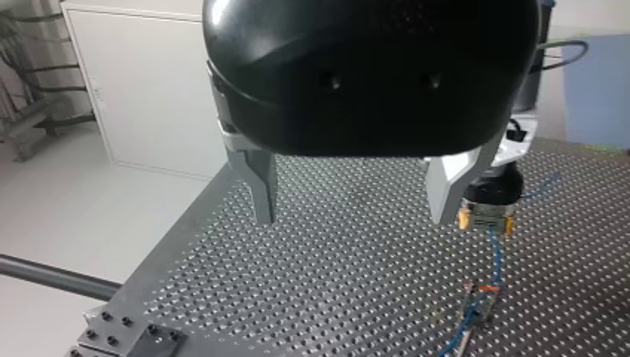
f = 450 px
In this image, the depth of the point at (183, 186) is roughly 198 centimetres.
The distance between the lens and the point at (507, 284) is 65 centimetres.
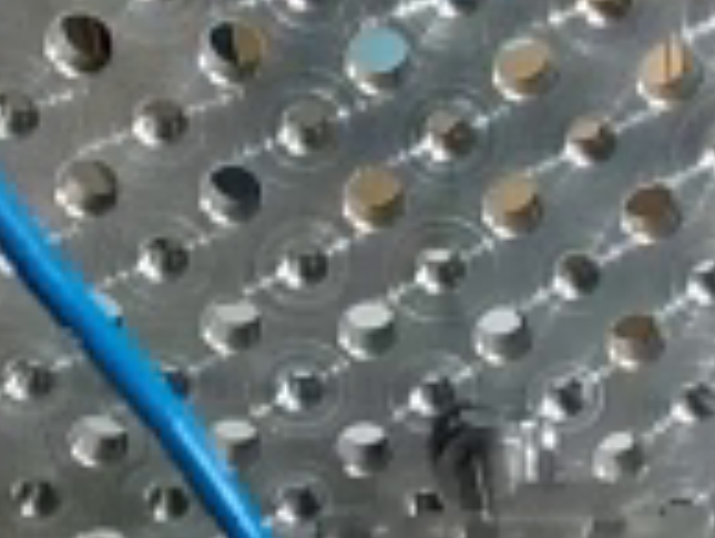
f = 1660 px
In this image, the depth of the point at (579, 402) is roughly 25 centimetres.
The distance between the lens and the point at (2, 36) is 23 centimetres.
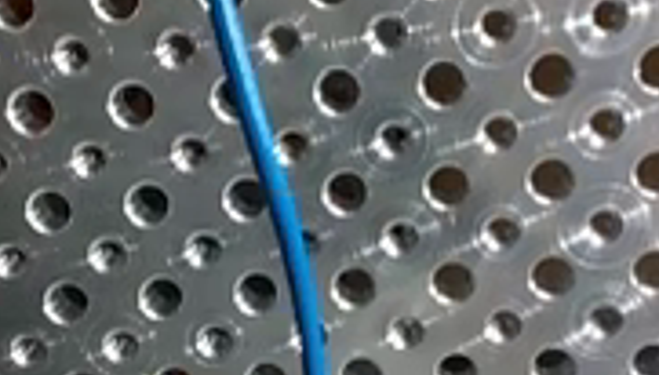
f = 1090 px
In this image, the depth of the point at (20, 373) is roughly 23 centimetres.
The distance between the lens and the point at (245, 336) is 23 centimetres.
